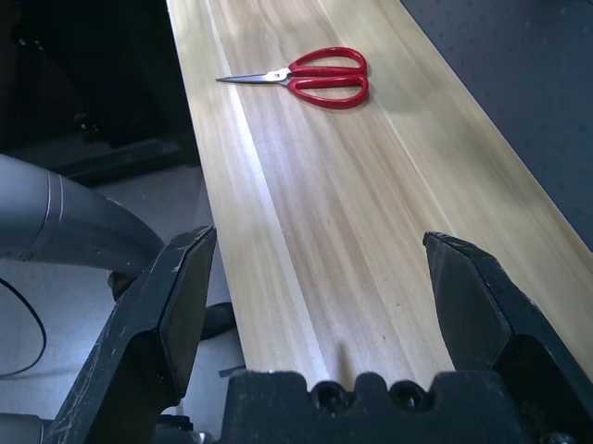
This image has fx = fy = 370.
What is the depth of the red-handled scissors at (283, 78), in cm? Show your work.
True size ≈ 15.8 cm
Edge pixels: (222, 78), (366, 78)
Apparent size = 366 - 222 = 144 px
Depth = focal length × true size / apparent size = 370 × 15.8 / 144 = 40.6 cm
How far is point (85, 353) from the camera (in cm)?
89.7
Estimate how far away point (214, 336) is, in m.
0.89
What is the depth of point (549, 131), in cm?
31.4
